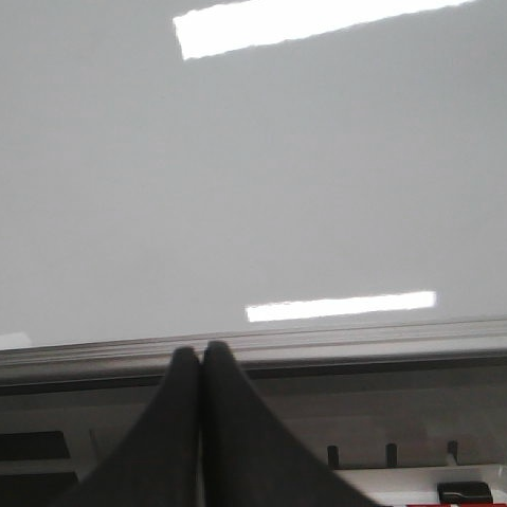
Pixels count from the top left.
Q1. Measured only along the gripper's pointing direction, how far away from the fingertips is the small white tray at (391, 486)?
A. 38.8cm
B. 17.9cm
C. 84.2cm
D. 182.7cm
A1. B

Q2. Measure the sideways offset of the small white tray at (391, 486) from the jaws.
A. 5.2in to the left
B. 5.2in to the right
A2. B

